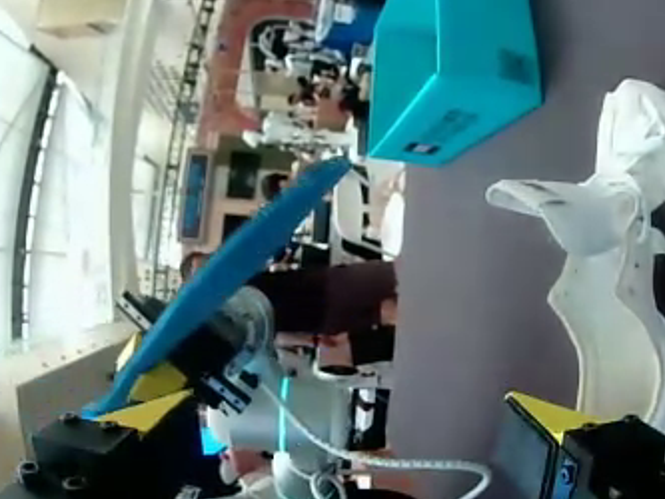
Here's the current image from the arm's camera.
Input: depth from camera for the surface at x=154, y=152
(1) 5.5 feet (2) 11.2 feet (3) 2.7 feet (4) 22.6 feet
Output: 4
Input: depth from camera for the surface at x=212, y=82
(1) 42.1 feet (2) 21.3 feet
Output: 2
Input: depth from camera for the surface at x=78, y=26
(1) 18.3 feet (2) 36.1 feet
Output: 1
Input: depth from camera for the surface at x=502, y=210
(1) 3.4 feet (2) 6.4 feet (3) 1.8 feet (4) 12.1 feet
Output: 3
